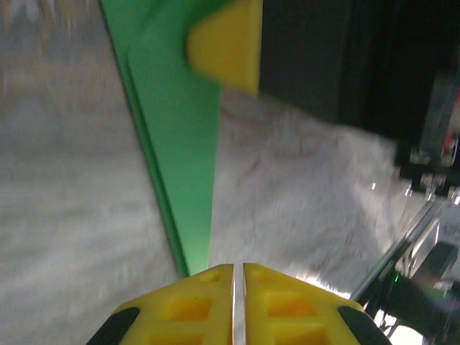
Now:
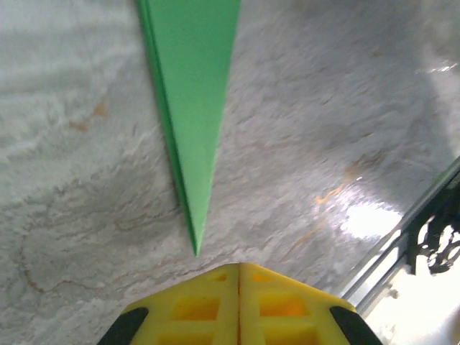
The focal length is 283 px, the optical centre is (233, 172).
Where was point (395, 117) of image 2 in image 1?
[335, 234]
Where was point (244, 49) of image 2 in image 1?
[235, 215]
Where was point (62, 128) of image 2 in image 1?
[126, 284]
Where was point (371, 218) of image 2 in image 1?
hidden
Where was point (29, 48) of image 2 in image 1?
[119, 242]
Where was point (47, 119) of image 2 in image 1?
[119, 280]
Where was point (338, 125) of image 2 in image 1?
[293, 249]
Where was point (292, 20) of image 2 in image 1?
[266, 191]
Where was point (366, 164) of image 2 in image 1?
[314, 272]
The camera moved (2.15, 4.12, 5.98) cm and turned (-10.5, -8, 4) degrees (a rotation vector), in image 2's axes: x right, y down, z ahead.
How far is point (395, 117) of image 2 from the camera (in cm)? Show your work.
In image 1: (335, 234)
Lens distortion: small
Without the rotation = (335, 234) rotated by (10.5, 8, -4) degrees = (382, 174)
Shift in y = 174 - 117 = 57 px
Pixels from centre = 174 - 172 = 2 px
Depth = (focal length * move down - pixels from centre * move ahead) / shift = (283 * 4.12 - 2 * 5.98) / 57 = (1165.96 - 11.96) / 57 = 1154 / 57 = 20.2 cm
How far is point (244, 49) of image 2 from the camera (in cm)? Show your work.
In image 1: (235, 215)
Lens distortion: small
Without the rotation = (235, 215) rotated by (10.5, 8, -4) degrees = (276, 161)
Shift in y = 161 - 49 = 112 px
Pixels from centre = 161 - 172 = -11 px
Depth = (focal length * move down - pixels from centre * move ahead) / shift = (283 * 4.12 - (-11) * 5.98) / 112 = (1165.96 - (-65.78)) / 112 = 1231.74 / 112 = 11.0 cm
